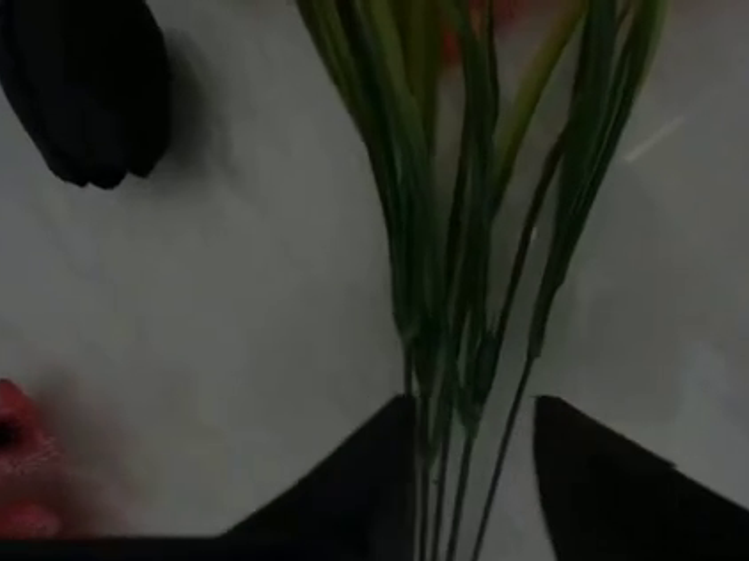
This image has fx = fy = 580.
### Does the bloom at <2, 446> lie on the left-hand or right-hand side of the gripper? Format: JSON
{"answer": "left"}

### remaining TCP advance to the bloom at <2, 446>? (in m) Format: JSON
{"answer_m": 0.032}

